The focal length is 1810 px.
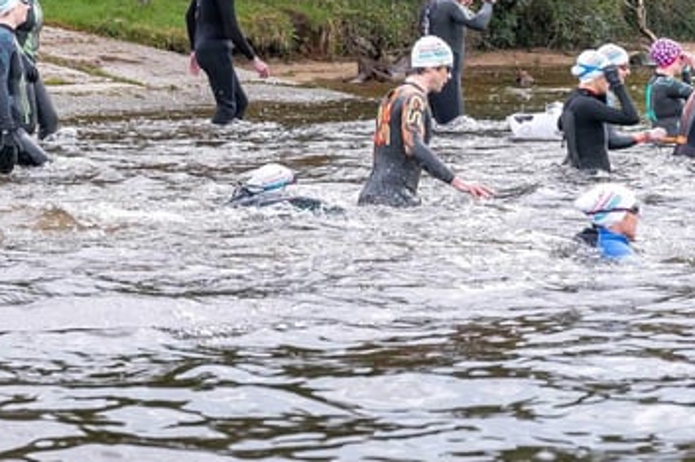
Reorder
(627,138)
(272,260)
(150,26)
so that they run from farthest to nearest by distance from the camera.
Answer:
(150,26) → (627,138) → (272,260)

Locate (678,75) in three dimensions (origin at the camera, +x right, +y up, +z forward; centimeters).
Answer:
(396, 186, 2147)

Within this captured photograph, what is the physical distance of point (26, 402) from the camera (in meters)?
9.08

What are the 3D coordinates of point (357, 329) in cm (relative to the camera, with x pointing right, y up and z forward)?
(6, -58, 1071)

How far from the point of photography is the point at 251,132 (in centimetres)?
2275

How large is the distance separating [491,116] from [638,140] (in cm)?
749

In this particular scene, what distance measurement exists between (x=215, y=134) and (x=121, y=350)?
12.2 m

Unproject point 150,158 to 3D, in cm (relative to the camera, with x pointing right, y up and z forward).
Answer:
(-212, 79, 1973)

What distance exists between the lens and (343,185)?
57.2ft

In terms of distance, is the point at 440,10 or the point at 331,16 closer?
the point at 440,10

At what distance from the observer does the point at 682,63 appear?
20993 mm

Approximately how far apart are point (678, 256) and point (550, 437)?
535cm

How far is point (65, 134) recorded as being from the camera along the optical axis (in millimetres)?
20855

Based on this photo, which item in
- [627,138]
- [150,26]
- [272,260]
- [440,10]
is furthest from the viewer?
[150,26]

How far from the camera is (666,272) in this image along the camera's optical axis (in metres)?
12.7

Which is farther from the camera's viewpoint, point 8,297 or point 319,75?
point 319,75

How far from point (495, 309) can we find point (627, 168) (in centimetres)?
821

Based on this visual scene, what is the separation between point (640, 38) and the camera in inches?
1683

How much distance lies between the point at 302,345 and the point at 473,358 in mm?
1028

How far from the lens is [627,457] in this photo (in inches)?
312

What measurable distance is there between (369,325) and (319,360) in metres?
0.97

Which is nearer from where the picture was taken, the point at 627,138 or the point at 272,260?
the point at 272,260

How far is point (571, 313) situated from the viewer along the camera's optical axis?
11.2 meters
